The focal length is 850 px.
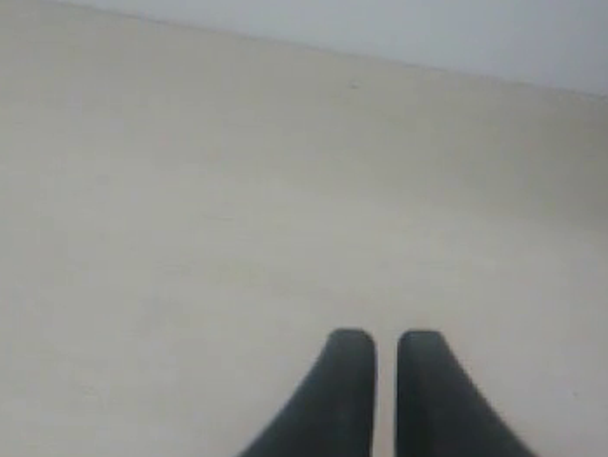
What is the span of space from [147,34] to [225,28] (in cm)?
6.1

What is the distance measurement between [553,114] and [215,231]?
294mm

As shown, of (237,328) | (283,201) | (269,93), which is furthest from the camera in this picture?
(269,93)

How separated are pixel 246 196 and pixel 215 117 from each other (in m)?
0.098

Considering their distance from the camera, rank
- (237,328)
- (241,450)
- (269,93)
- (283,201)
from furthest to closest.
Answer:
(269,93) > (283,201) > (237,328) > (241,450)

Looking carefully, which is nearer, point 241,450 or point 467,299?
point 241,450

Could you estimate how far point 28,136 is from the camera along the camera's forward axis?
54.2 centimetres

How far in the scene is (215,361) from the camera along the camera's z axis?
0.392 metres

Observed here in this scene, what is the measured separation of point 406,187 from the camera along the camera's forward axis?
1.723 ft

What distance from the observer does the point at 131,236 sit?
0.465 metres

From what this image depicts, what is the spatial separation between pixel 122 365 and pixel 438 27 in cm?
38.9

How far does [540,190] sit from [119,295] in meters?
0.267

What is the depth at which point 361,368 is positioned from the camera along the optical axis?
0.100 metres

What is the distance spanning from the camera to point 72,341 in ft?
1.305

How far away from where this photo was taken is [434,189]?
0.526 metres

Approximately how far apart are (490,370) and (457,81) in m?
0.323

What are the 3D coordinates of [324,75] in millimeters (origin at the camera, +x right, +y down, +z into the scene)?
(16, -116, 649)

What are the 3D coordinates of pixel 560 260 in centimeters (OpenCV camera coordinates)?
(14.4, 1.8, 47.2)

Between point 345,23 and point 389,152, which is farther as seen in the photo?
point 345,23

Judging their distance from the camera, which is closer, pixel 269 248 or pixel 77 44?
pixel 269 248

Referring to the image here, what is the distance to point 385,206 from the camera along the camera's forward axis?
0.505 meters

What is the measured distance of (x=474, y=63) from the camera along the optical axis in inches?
26.21

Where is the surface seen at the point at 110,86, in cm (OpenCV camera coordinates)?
(-13.1, -9.8, 60.5)
